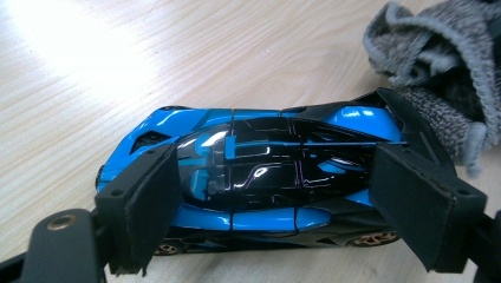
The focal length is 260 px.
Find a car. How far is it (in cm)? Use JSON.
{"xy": [273, 168], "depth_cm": 10.4}
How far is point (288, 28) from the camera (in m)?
0.225
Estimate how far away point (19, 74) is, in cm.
18.2
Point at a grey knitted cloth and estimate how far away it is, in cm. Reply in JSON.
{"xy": [430, 48], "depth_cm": 12.2}
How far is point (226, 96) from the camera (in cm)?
17.3
